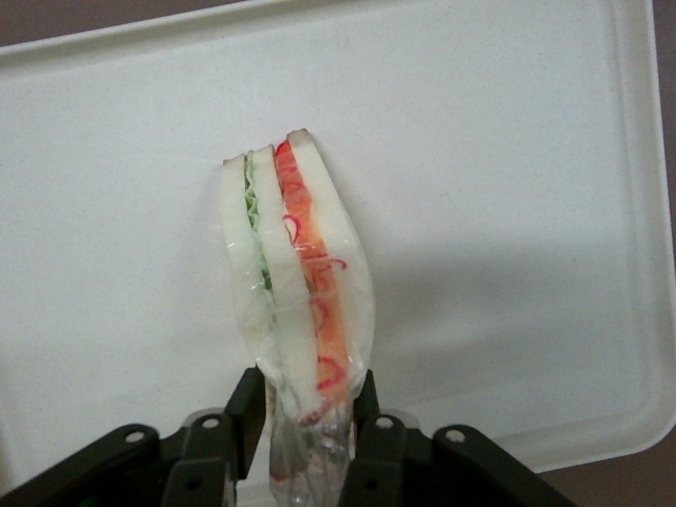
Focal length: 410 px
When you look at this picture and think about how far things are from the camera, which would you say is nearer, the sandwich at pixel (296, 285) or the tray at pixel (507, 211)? sandwich
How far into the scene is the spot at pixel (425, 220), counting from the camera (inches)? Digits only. 8.5
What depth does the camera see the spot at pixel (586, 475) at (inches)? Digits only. 9.4
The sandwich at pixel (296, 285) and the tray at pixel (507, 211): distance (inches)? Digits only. 5.1
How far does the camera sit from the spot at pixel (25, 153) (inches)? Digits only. 8.0
